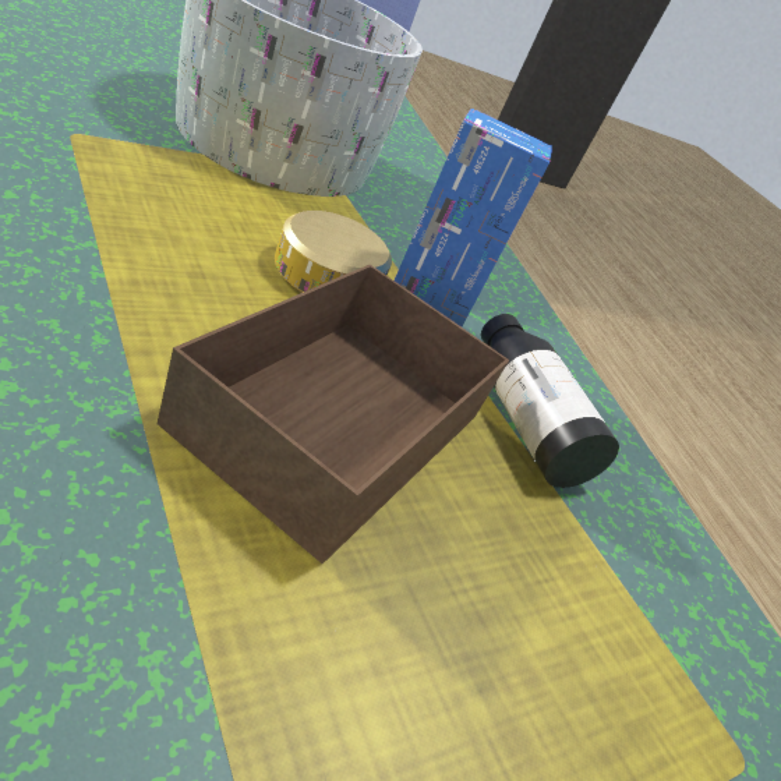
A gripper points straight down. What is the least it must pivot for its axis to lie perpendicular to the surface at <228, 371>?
90°
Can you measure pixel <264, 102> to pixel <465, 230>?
8.7 inches
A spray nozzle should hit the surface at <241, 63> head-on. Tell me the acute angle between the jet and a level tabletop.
2°
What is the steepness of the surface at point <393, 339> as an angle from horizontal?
90°
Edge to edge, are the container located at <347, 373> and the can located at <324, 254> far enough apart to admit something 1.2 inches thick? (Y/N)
N
